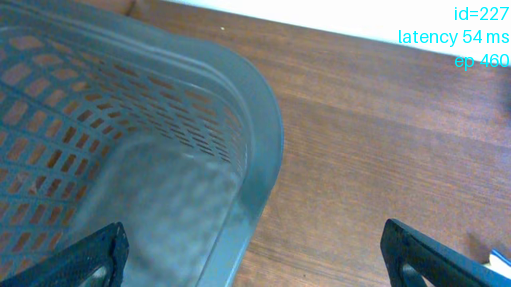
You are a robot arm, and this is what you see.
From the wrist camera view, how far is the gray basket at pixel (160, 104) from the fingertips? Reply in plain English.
Looks like 20.8 centimetres.

